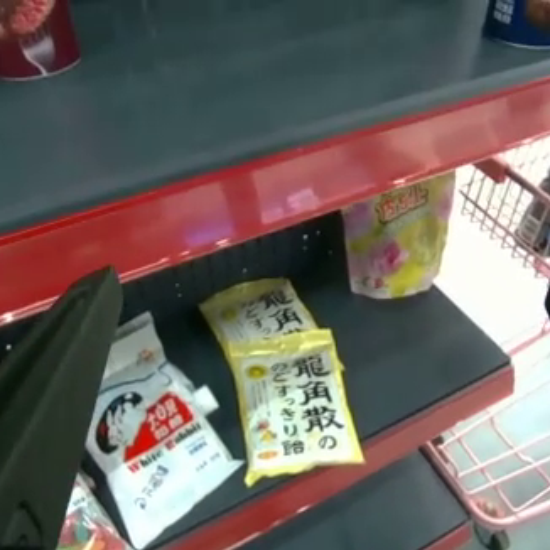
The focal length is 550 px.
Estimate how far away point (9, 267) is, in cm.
25.7
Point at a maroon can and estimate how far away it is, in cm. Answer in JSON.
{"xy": [21, 27], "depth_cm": 34.3}
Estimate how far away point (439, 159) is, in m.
0.340
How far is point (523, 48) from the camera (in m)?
0.380
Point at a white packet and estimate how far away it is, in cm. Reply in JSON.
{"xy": [156, 447], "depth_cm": 58.8}
